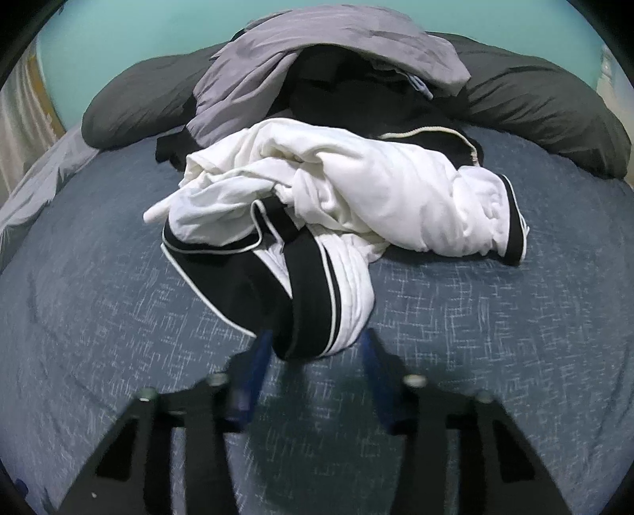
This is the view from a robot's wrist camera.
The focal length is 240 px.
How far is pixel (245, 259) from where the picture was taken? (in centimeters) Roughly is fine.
17
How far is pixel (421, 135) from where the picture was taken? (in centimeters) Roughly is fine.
22
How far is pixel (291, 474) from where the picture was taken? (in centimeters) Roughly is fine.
10
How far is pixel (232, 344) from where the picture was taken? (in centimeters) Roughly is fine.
15
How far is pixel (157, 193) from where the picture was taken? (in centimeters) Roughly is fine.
28
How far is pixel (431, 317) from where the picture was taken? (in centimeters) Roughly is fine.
16
